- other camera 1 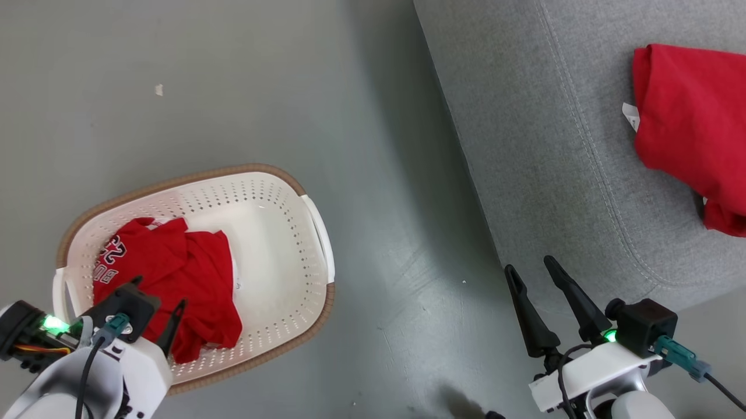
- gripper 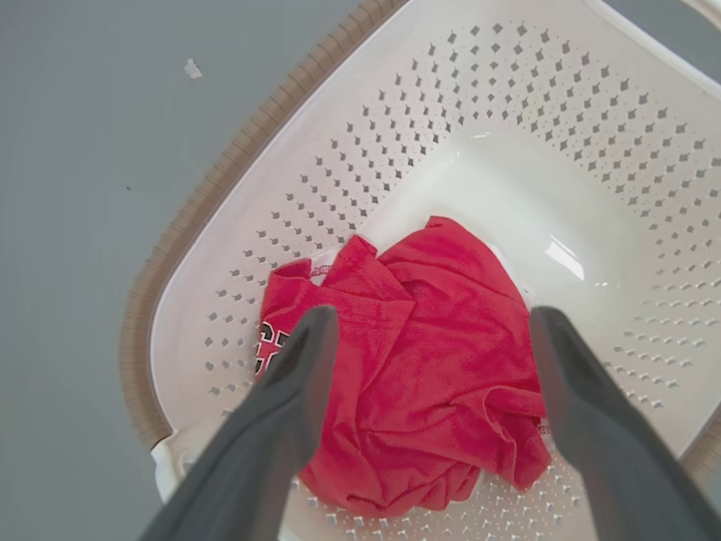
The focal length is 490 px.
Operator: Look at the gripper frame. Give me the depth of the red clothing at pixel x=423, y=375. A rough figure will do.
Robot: Around 28 centimetres
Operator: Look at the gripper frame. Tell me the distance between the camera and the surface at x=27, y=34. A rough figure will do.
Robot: Around 46 centimetres
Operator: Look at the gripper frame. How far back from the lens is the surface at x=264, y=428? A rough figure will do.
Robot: Around 8 centimetres
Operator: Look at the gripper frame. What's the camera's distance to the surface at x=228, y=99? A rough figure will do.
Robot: Around 42 centimetres
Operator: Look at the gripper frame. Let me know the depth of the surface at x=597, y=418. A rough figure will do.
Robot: Around 7 centimetres
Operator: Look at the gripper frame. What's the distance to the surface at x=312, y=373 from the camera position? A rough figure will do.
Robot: Around 9 centimetres
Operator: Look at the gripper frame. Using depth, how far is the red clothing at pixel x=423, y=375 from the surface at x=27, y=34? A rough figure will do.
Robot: Around 46 centimetres
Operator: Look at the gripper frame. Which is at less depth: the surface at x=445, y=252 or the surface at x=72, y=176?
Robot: The surface at x=445, y=252
